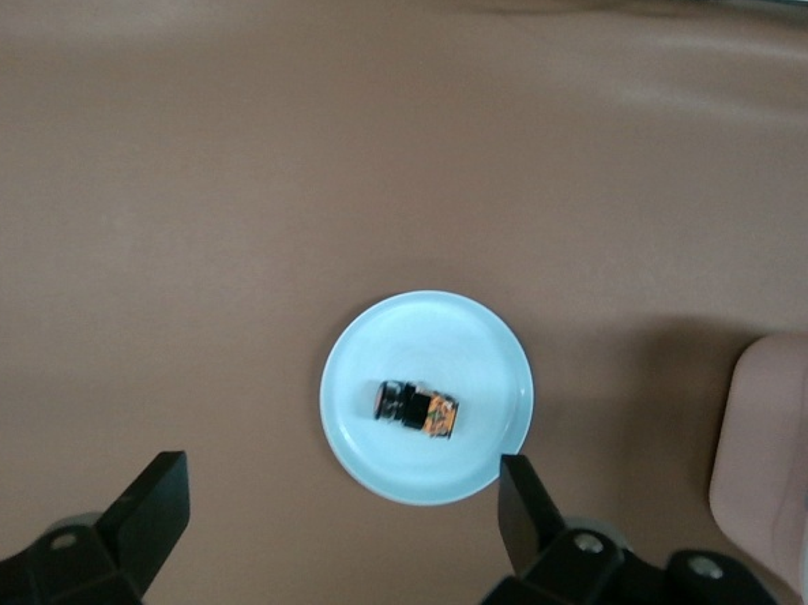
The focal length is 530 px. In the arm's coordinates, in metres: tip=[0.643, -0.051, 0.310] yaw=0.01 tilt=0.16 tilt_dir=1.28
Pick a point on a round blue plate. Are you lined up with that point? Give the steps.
Round blue plate: at (386, 348)
Going straight down, the gripper lands at: (349, 375)
Error right in the picture ≈ 0.033 m
Error up in the picture ≈ 0.024 m
Picture right, in the arm's axes = (cos(yaw), sin(yaw)) = (cos(0.01), sin(0.01)) = (1.000, 0.010)
Picture up, in the arm's axes = (-sin(yaw), cos(yaw)) = (-0.010, 1.000)
Move = error right × picture right + error up × picture up = 0.033 × (1.000, 0.010) + 0.024 × (-0.010, 1.000) = (0.033, 0.024) m
Target = tip + move = (0.643, -0.051) + (0.033, 0.024) = (0.676, -0.027) m
Length of the move = √(0.033² + 0.024²) = 0.041 m
Lined up (within 0.02 m)? 0.041 ≥ 0.02, so no
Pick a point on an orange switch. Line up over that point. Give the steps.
Orange switch: at (418, 409)
Going straight down, the gripper lands at: (349, 375)
Error right in the picture ≈ 0.059 m
Error up in the picture ≈ -0.027 m
Picture right, in the arm's axes = (cos(yaw), sin(yaw)) = (cos(0.01), sin(0.01)) = (1.000, 0.010)
Picture up, in the arm's axes = (-sin(yaw), cos(yaw)) = (-0.010, 1.000)
Move = error right × picture right + error up × picture up = 0.059 × (1.000, 0.010) + (-0.027) × (-0.010, 1.000) = (0.059, -0.026) m
Target = tip + move = (0.643, -0.051) + (0.059, -0.026) = (0.702, -0.077) m
Length of the move = √(0.059² + (-0.026)²) = 0.064 m
Lined up before moving (within 0.02 m)? 0.064 ≥ 0.02, so no
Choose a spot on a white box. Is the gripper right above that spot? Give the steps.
White box: at (767, 469)
Going straight down, the gripper lands at: (349, 375)
Error right in the picture ≈ 0.320 m
Error up in the picture ≈ -0.070 m
Picture right, in the arm's axes = (cos(yaw), sin(yaw)) = (cos(0.01), sin(0.01)) = (1.000, 0.010)
Picture up, in the arm's axes = (-sin(yaw), cos(yaw)) = (-0.010, 1.000)
Move = error right × picture right + error up × picture up = 0.320 × (1.000, 0.010) + (-0.070) × (-0.010, 1.000) = (0.321, -0.067) m
Target = tip + move = (0.643, -0.051) + (0.321, -0.067) = (0.964, -0.118) m
Length of the move = √(0.321² + (-0.067)²) = 0.328 m
Lined up (within 0.02 m)? 0.328 ≥ 0.02, so no
